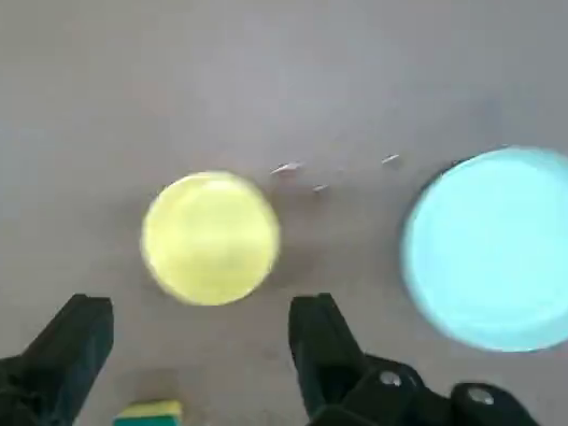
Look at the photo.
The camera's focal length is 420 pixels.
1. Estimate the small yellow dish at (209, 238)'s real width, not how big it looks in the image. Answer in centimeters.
12.4 centimeters
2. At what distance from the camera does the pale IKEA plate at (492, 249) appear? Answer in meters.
0.383 meters
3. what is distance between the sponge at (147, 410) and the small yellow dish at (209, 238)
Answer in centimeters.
18.9 centimeters
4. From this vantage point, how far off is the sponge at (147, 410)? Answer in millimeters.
420 millimeters
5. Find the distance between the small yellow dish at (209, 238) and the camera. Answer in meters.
0.408 meters
